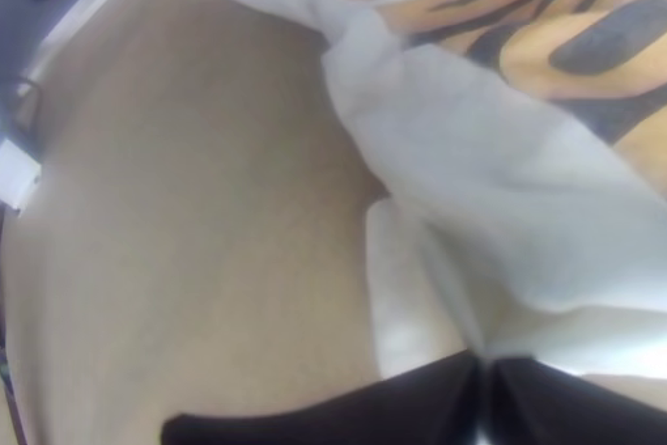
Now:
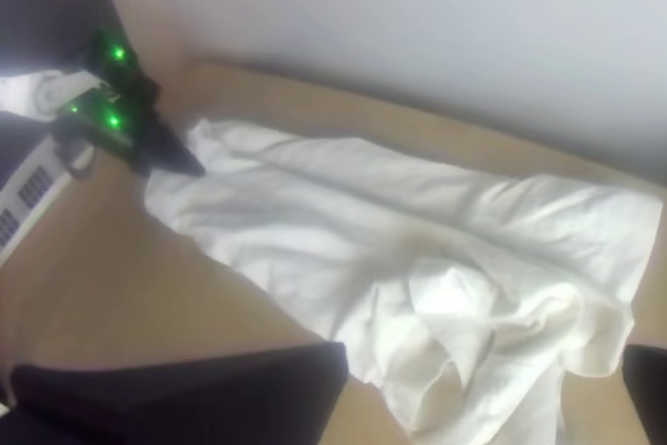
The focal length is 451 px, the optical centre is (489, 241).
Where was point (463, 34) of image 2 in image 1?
out of view
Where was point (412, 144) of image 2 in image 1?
out of view
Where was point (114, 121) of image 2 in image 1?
out of view
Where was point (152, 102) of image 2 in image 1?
out of view
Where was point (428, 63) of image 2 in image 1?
out of view
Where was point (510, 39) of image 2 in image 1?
out of view
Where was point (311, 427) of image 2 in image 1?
on the gripper
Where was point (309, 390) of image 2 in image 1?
on the gripper
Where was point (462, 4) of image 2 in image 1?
out of view
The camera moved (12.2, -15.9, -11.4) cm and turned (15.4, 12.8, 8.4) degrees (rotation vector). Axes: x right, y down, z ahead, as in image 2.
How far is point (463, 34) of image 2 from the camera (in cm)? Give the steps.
Match in image 1: out of view, so can't triangulate
Depth by eye ≈ 57.3 cm
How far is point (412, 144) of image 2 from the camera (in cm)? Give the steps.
Match in image 1: out of view, so can't triangulate
Depth by eye ≈ 52.1 cm
